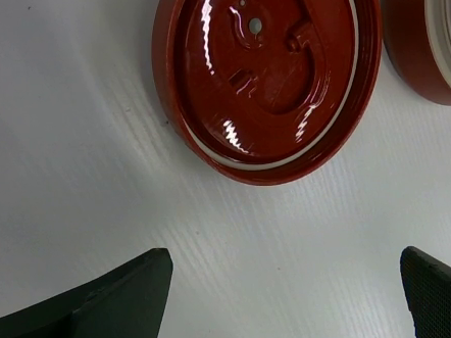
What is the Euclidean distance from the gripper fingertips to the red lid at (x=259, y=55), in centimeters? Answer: 9.5 centimeters
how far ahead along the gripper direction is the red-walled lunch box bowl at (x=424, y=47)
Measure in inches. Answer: 4.7 inches
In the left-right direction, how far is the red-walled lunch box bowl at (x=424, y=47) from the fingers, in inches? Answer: 3.0 inches to the right
